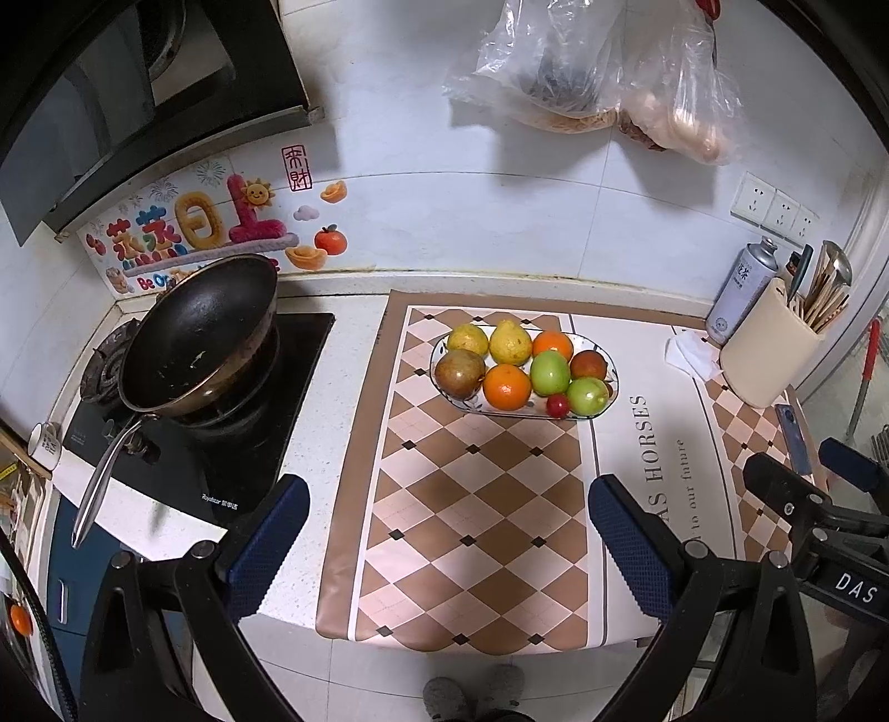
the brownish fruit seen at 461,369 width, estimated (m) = 0.060
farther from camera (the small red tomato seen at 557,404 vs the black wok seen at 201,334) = black wok
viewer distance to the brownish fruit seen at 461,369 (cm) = 41.5
